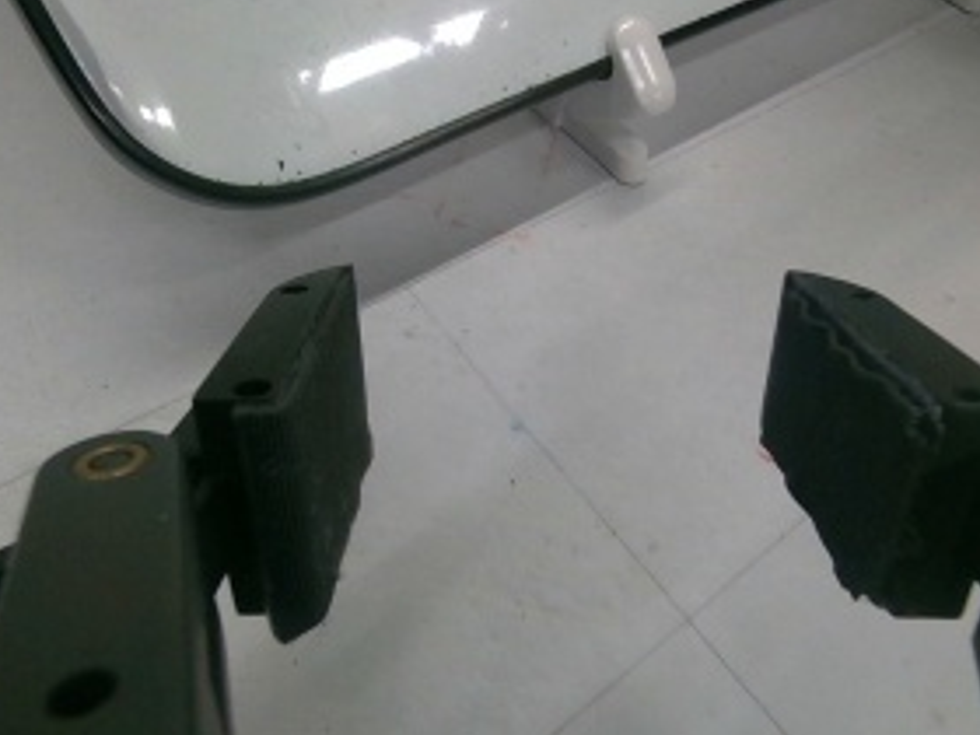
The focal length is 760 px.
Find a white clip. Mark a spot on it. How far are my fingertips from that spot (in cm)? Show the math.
Where the fingertips would meet: pixel (555, 366), depth ≈ 10.8 cm
White clip: pixel (631, 96), depth ≈ 17.6 cm
Forward = object depth − fingertip depth = 17.6 − 10.8 = 6.8 cm
Right of the fingertips ≈ 2.1 cm
Down from the fingertips ≈ -6.6 cm
Total distance = √(forward² + right² + down²) = √(6.8² + 2.1² + (-6.6)²) = 9.7 cm
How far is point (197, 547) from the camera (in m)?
0.068
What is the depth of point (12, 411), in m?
0.146
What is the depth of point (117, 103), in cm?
12.7
